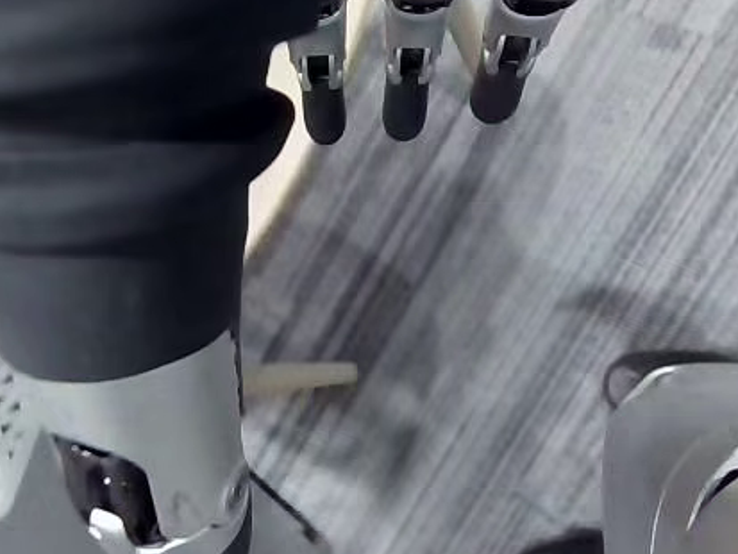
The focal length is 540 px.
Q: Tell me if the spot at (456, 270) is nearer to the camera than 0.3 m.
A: No.
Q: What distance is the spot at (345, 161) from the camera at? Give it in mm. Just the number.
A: 675
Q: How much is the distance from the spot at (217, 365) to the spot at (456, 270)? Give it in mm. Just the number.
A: 541
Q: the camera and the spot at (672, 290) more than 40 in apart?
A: No.
